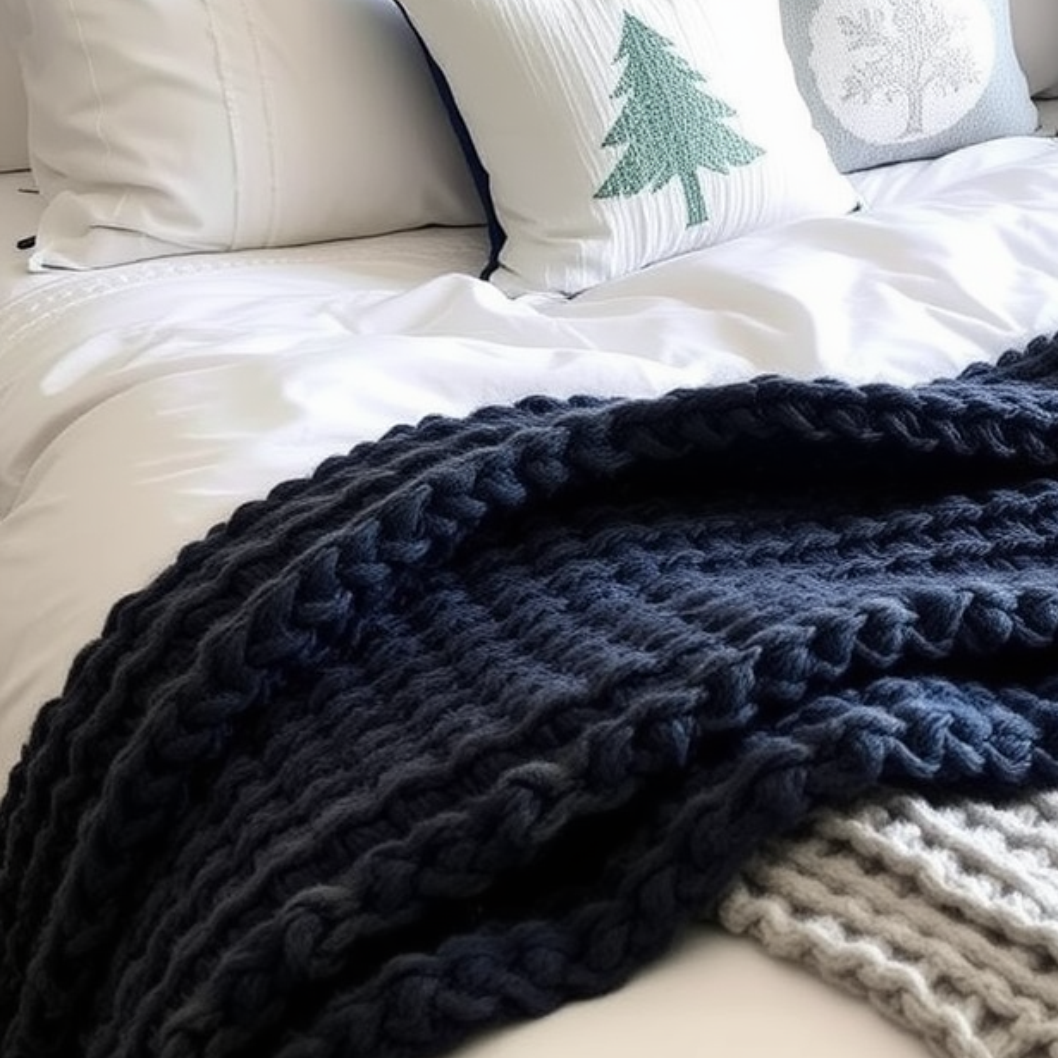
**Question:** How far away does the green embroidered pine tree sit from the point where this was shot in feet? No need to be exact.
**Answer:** 11 feet

